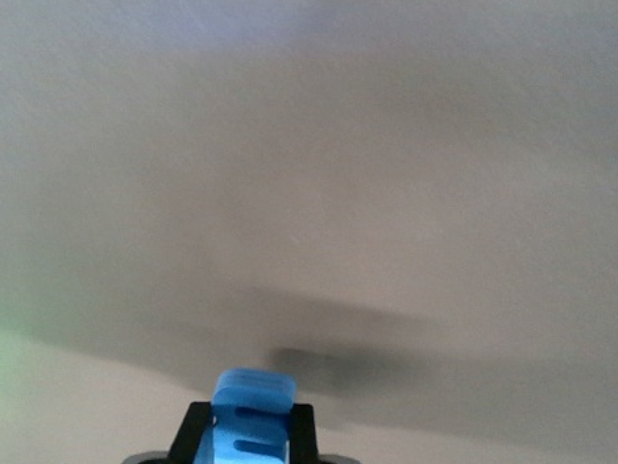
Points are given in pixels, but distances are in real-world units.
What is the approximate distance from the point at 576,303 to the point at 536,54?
0.07 metres

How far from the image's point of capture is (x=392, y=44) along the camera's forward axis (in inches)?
4.23

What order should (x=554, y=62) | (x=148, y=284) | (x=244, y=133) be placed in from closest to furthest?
(x=554, y=62), (x=244, y=133), (x=148, y=284)

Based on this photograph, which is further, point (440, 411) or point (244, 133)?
point (440, 411)

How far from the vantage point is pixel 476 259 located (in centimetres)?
13.1

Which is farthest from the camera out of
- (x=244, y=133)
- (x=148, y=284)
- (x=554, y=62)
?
(x=148, y=284)

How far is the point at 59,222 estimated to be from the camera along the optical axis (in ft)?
0.50

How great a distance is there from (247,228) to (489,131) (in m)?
0.07

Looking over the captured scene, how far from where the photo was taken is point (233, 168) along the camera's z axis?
5.14 inches

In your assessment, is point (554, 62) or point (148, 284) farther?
point (148, 284)

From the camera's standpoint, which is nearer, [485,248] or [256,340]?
[485,248]

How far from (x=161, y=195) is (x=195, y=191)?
0.01 metres

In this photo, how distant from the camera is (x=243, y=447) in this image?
0.494ft

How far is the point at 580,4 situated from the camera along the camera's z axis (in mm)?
98

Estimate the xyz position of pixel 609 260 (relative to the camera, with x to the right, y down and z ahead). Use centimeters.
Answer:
(7.1, 0.7, 12.4)

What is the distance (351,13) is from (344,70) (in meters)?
0.01

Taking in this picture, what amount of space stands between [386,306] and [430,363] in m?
0.03

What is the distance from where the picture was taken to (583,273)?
12.8cm

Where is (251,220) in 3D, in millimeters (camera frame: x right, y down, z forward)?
(-16, -3, 138)

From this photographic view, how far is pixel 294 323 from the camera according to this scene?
15.6 centimetres

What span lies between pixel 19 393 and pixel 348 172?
0.597ft

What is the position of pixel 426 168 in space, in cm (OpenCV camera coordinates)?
(2.7, -1.5, 12.1)

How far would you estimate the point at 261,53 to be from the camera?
0.372 feet
